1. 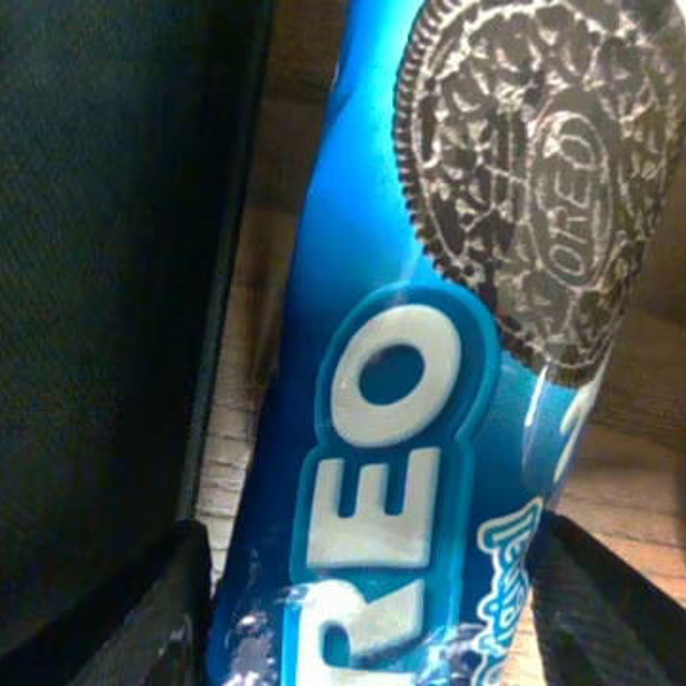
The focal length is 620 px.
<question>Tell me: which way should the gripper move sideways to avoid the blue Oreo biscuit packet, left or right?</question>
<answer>left</answer>
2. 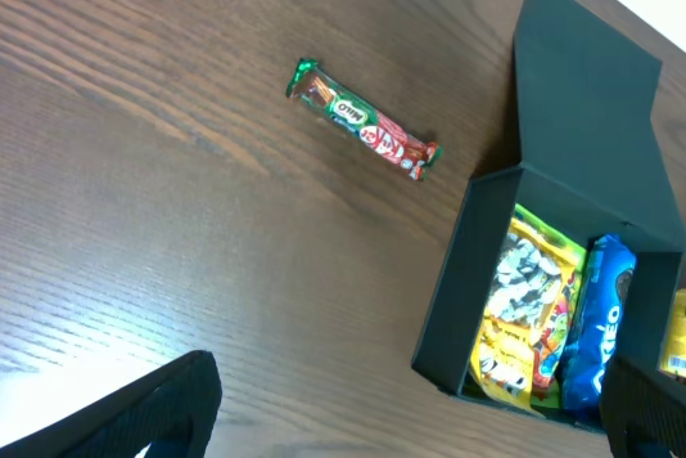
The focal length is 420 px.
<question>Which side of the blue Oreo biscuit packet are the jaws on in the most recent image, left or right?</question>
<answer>left</answer>
